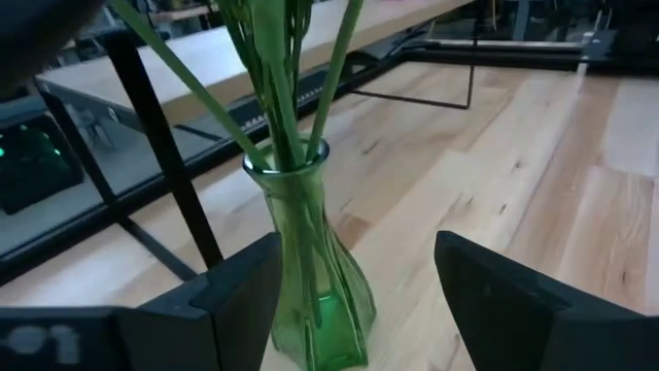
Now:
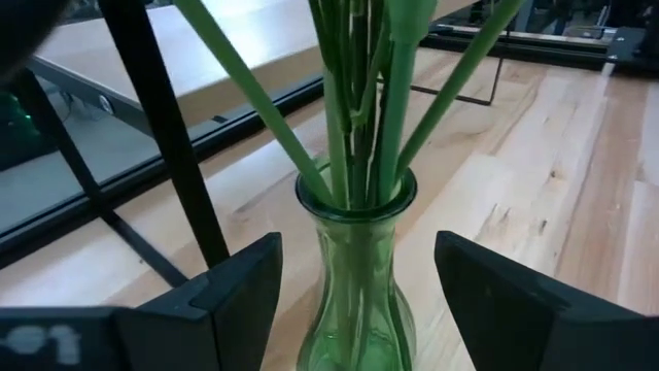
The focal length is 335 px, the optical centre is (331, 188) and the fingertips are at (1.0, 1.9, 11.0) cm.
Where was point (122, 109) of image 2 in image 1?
[124, 117]
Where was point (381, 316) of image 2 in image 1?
[326, 271]
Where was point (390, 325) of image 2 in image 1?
[336, 278]
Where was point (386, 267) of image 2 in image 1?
[319, 216]
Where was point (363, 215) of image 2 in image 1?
[292, 170]
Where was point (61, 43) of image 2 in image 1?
[78, 75]
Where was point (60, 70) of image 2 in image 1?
[77, 93]
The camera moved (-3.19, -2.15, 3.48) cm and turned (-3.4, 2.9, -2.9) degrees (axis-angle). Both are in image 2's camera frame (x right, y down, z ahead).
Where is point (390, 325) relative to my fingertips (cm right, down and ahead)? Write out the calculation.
In image 1: (336, 278)
Lens distortion: small
With the camera's turn undone = (336, 278) rotated by (3.4, -2.9, 2.9) degrees = (315, 257)
Disparity in x = 315 - 390 = -75 px
Pixels from centre = 315 - 331 = -16 px
Depth = (focal length * move right - pixels from centre * move ahead) / disparity = (335 * (-3.19) - (-16) * 3.48) / (-75) = (-1068.65 - (-55.68)) / (-75) = -1012.97 / (-75) = 13.5 cm
Right of the camera = (x - centre x) * depth / focal length = (390 - 331) * 13.5 / 335 = 2.4 cm
Down from the camera = (y - centre y) * depth / focal length = (325 - 188) * 13.5 / 335 = 5.5 cm
From the fingertips = (right, down, depth) - fingertips = (2.4, 5.5, 13.5) - (1.0, 1.9, 11.0) = (1.4, 3.6, 2.5) cm
Between the fingers? no
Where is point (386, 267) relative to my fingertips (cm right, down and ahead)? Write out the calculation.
In image 1: (319, 216)
Lens distortion: small
With the camera's turn undone = (319, 216) rotated by (3.4, -2.9, 2.9) degrees = (301, 195)
Disparity in x = 301 - 386 = -85 px
Pixels from centre = 301 - 331 = -30 px
Depth = (focal length * move right - pixels from centre * move ahead) / disparity = (335 * (-3.19) - (-30) * 3.48) / (-85) = (-1068.65 - (-104.4)) / (-85) = -964.25 / (-85) = 11.3 cm
Right of the camera = (x - centre x) * depth / focal length = (386 - 331) * 11.3 / 335 = 1.9 cm
Down from the camera = (y - centre y) * depth / focal length = (267 - 188) * 11.3 / 335 = 2.7 cm
From the fingertips = (right, down, depth) - fingertips = (1.9, 2.7, 11.3) - (1.0, 1.9, 11.0) = (0.9, 0.8, 0.3) cm
Between the fingers? yes
